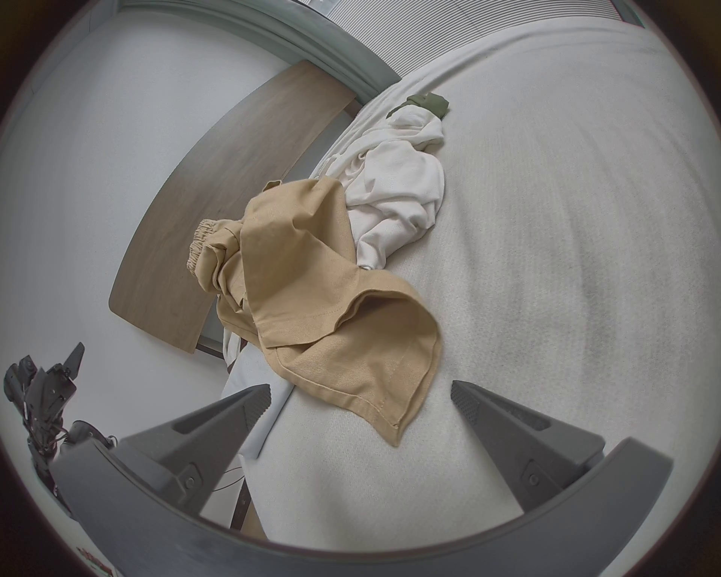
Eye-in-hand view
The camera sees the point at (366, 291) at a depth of 4.2 in.
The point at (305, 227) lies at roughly 5.7 in from the camera.
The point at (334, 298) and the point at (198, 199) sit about 29.7 in from each other.
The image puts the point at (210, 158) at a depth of 21.0 in.
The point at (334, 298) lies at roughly 6.0 in from the camera.
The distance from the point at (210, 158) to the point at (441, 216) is 33.9 in.
